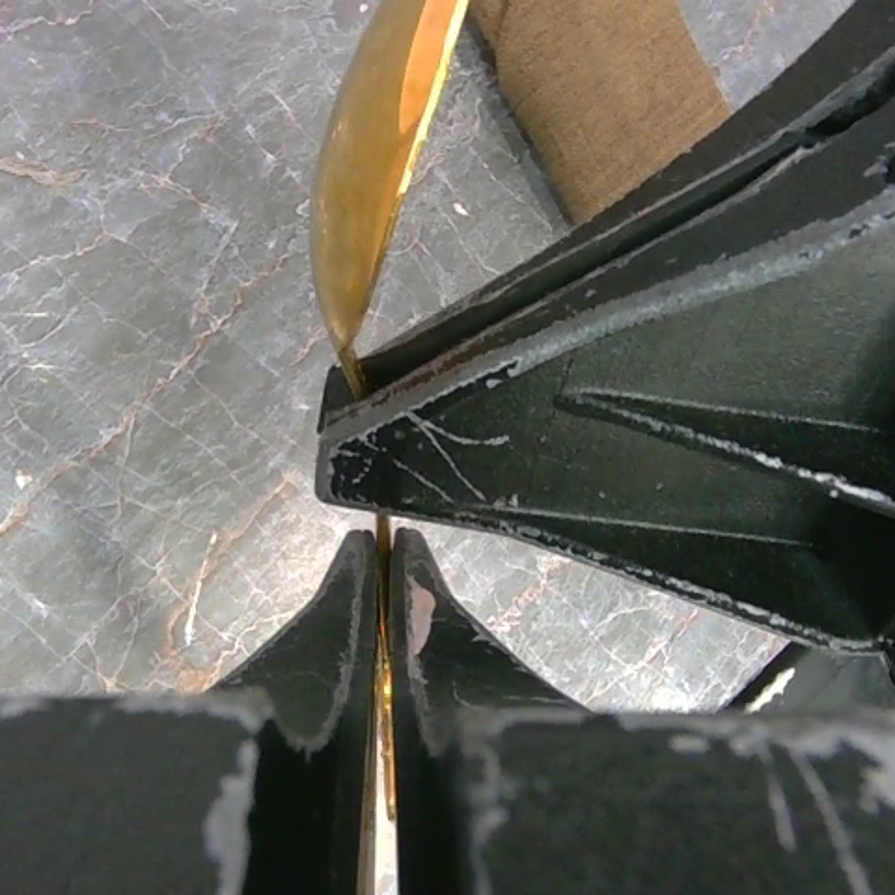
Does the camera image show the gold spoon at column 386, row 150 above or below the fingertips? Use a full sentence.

The gold spoon at column 386, row 150 appears above the fingertips in the camera image.

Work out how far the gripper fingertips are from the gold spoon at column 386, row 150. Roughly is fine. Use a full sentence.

The gap between the jaw tips and the gold spoon at column 386, row 150 is about 7 cm.

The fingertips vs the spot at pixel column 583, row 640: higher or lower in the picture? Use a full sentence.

In the picture, the fingertips appear higher than the spot at pixel column 583, row 640.

